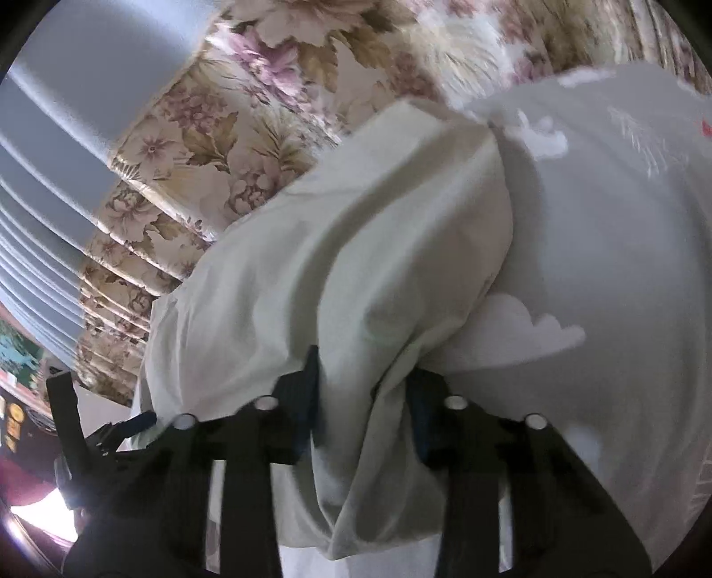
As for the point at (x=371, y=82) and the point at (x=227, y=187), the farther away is the point at (x=227, y=187).
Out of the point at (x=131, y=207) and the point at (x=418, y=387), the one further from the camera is the point at (x=131, y=207).
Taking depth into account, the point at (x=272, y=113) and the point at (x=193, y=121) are 121mm apart.
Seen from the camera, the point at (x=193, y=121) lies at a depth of 301mm.
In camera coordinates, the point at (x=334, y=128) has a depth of 307mm.
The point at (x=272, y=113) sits 337mm from the camera.
